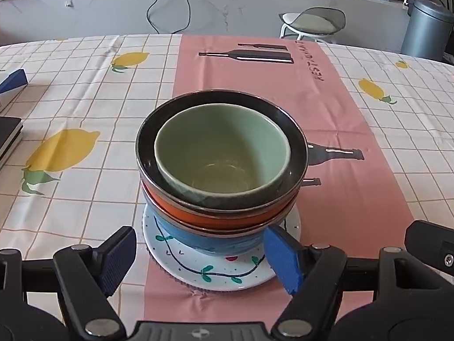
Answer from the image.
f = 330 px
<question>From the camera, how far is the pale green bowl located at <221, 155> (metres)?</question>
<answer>Close to 0.262 metres.</answer>
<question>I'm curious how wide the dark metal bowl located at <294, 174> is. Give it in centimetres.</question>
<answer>Something like 12.0 centimetres.</answer>
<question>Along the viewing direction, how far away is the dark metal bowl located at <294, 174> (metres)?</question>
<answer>0.210 metres from the camera.</answer>
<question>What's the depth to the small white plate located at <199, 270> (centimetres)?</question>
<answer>About 25.7 centimetres.</answer>
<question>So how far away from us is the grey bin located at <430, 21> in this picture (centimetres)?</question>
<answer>I'd estimate 119.7 centimetres.</answer>
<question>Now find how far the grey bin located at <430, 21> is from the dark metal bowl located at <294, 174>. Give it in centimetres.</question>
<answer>158.7 centimetres or so.</answer>
